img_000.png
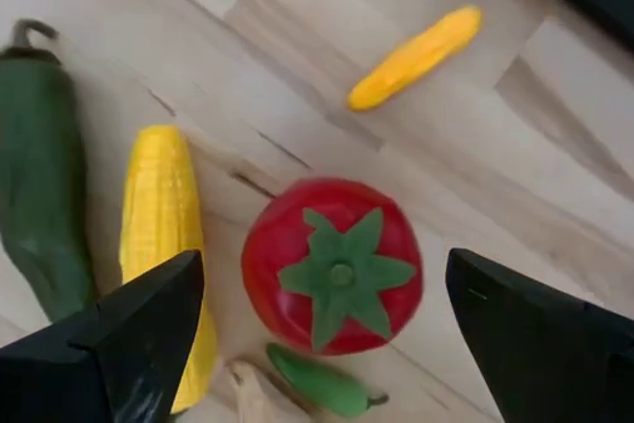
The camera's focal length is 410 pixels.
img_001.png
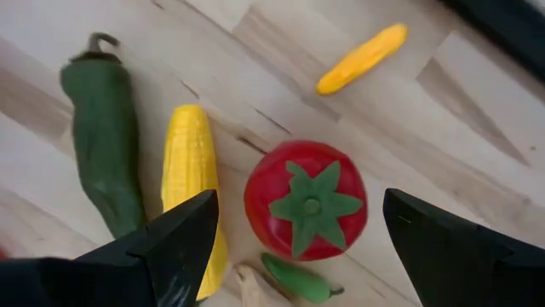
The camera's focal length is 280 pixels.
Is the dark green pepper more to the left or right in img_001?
Left

